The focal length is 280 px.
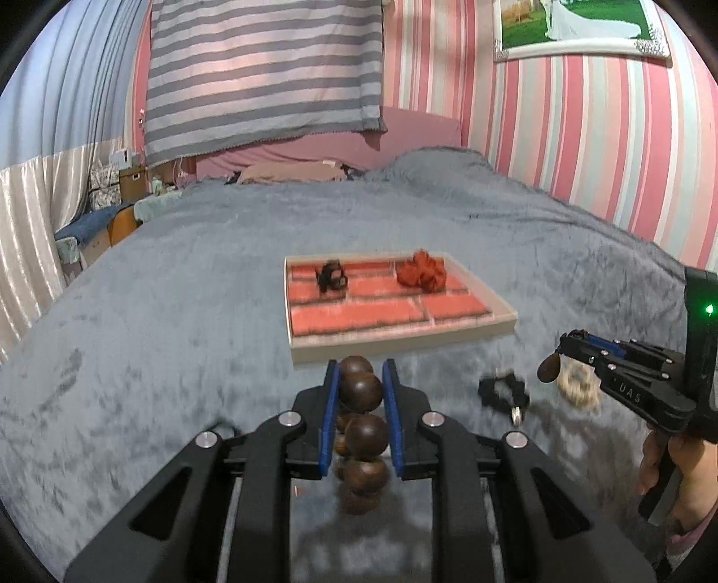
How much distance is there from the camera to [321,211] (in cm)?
90.2

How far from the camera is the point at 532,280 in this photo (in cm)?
52.6

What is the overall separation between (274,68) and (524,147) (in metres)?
1.691

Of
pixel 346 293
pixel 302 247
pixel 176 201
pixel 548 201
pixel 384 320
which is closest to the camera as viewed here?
pixel 384 320

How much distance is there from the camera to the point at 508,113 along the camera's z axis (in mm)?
1324

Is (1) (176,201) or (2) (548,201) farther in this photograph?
(1) (176,201)

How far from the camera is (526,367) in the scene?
323mm

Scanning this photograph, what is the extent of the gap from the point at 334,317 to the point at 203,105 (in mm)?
1908

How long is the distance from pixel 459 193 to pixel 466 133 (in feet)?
4.089

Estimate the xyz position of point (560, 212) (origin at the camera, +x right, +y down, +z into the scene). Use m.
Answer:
(0.640, -0.263, 0.686)

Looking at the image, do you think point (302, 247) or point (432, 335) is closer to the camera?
point (432, 335)

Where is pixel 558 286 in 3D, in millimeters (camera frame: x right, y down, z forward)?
(434, -18, 491)

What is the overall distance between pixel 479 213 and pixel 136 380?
3.403ft

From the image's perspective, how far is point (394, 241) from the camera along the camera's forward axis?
2.293ft

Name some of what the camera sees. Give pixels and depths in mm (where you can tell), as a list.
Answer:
- dark wooden bead bracelet [361, 422]
- black ring-shaped band [502, 391]
- black hair tie [332, 278]
- shallow tray [471, 334]: 358 mm
- red scrunchie [422, 271]: 473 mm
- brown pendant [548, 368]

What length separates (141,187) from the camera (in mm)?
1536

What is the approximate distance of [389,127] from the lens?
5.716ft

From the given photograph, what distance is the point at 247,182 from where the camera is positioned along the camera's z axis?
1.382m
